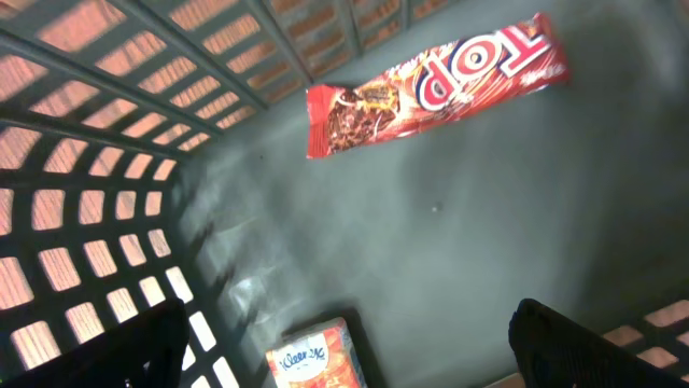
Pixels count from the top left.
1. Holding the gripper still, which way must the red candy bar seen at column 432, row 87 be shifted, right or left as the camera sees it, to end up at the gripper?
left
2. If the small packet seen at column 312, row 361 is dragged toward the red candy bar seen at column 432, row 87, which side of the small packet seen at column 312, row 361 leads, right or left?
right
